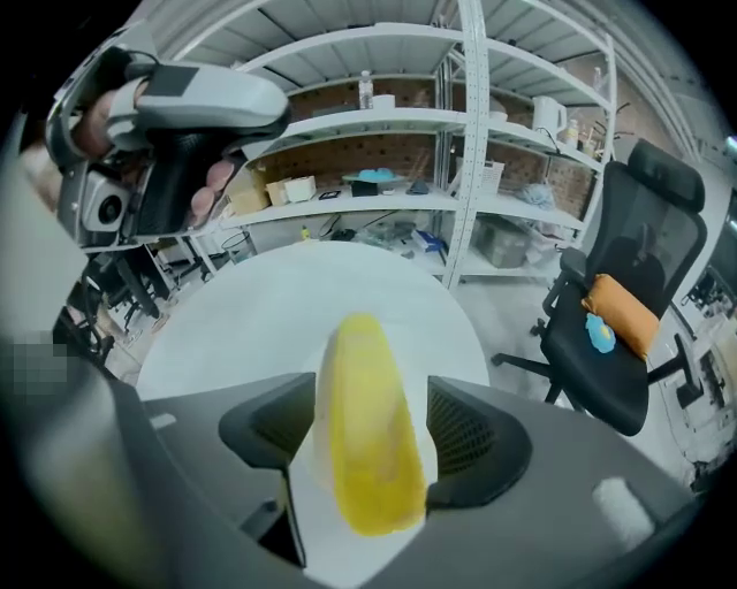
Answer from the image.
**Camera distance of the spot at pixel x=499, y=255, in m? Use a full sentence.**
The spot at pixel x=499, y=255 lies at roughly 0.934 metres from the camera.

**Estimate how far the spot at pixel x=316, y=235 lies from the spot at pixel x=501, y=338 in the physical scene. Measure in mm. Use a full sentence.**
The distance from the spot at pixel x=501, y=338 to the spot at pixel x=316, y=235 is 1565 millimetres.

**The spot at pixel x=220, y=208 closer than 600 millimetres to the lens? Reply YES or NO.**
NO

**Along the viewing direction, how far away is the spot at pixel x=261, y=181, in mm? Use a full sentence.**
Measured from the camera, the spot at pixel x=261, y=181 is 878 millimetres away.

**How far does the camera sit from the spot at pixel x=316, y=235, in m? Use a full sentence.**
The camera is separated from the spot at pixel x=316, y=235 by 1.469 metres.

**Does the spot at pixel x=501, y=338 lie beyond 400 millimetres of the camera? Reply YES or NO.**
YES

